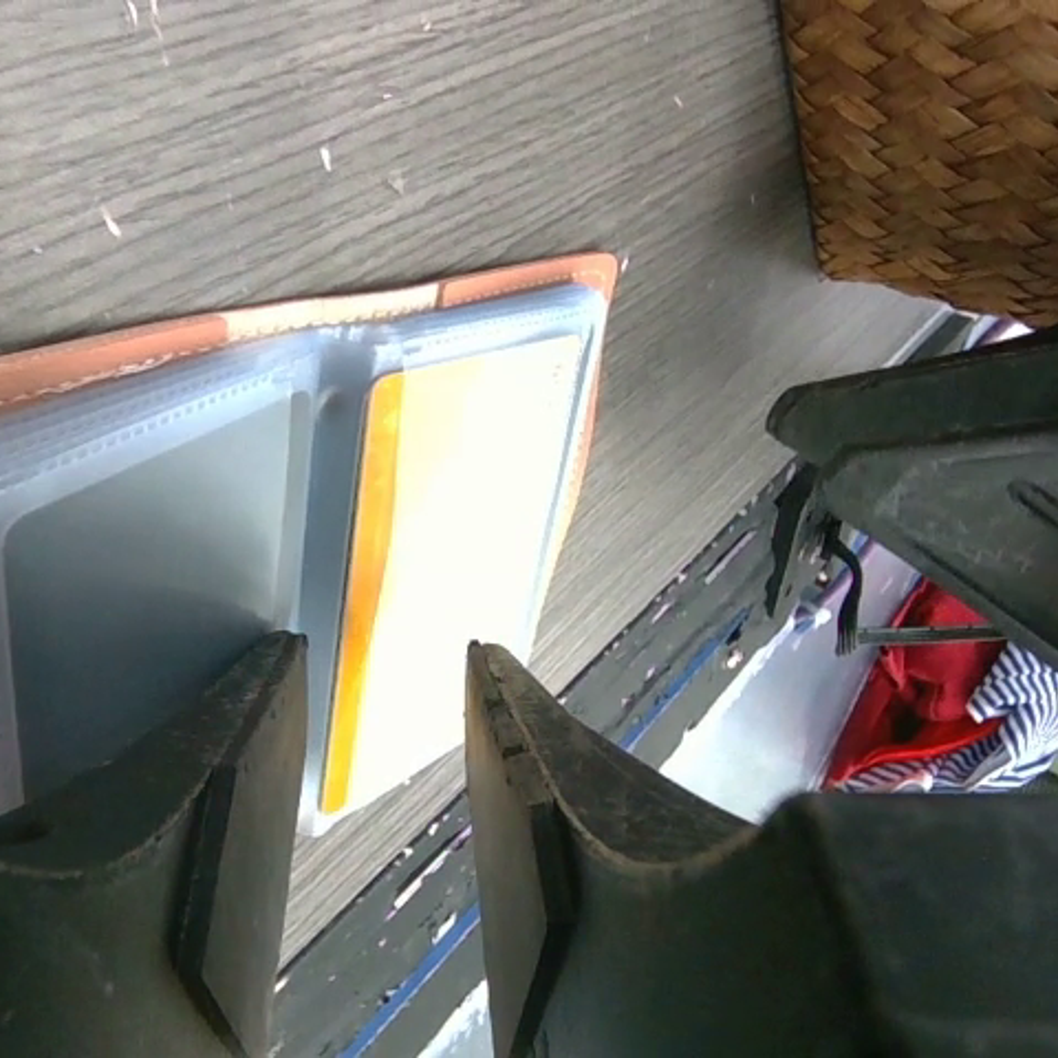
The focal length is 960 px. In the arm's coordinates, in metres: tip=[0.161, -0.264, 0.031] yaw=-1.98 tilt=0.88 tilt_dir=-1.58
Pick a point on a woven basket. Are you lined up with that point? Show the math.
Woven basket: at (1012, 120)
Going straight down, the gripper lands at: (333, 624)
Error right in the picture ≈ 0.175 m
Error up in the picture ≈ 0.061 m
Picture right, in the arm's axes = (cos(yaw), sin(yaw)) = (cos(-1.98), sin(-1.98)) = (-0.398, -0.917)
Picture up, in the arm's axes = (-sin(yaw), cos(yaw)) = (0.917, -0.398)
Move = error right × picture right + error up × picture up = 0.175 × (-0.398, -0.917) + 0.061 × (0.917, -0.398) = (-0.014, -0.185) m
Goal = tip + move = (0.161, -0.264) + (-0.014, -0.185) = (0.147, -0.449) m
Length of the move = √((-0.014)² + (-0.185)²) = 0.186 m
Lined up (within 0.02 m)? 0.186 ≥ 0.02, so no
